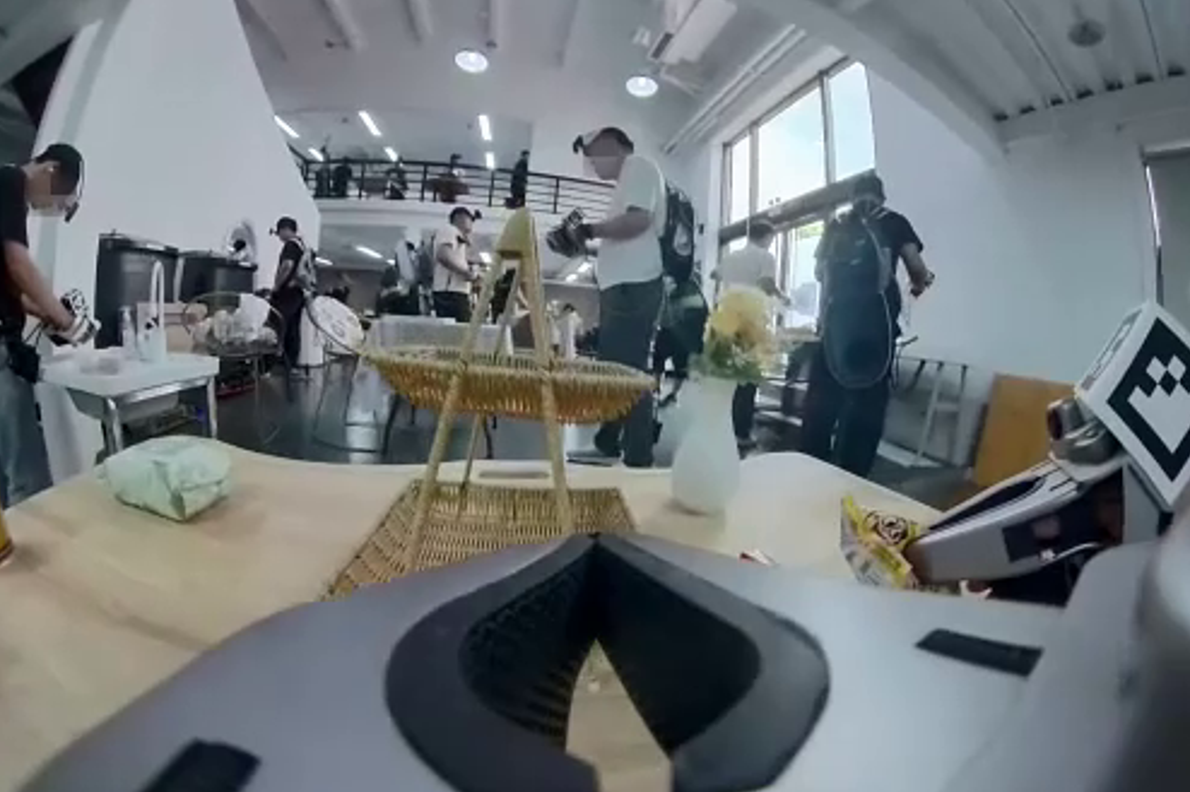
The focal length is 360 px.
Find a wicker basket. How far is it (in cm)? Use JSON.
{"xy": [499, 386], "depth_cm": 22.8}
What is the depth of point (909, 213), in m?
2.481
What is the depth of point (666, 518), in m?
0.476
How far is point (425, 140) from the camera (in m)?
5.499
